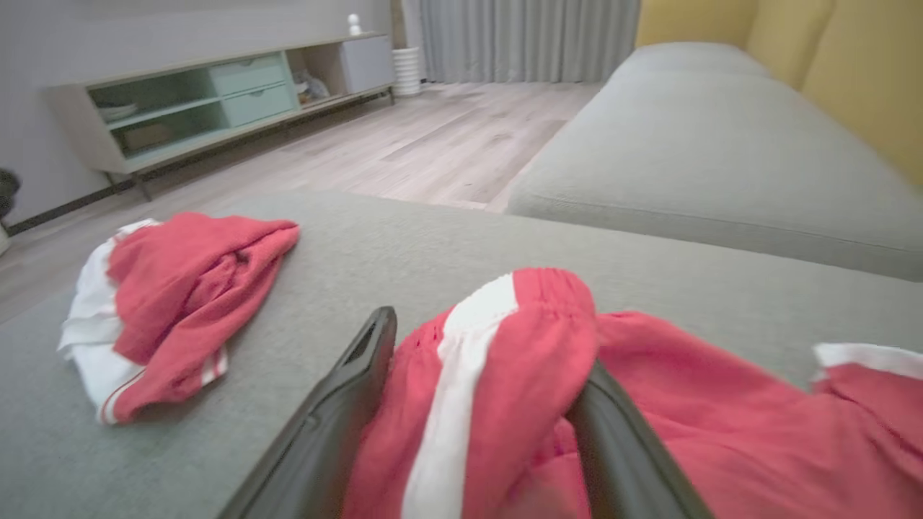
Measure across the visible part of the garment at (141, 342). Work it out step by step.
Physical size ~ 17.2 cm
Edges: (100, 420), (209, 218)
Apparent size = sqrt((209 - 100)**2 + (420 - 218)**2) = 230 px
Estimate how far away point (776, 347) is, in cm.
21.1
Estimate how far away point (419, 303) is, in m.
0.263
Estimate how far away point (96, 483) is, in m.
0.187
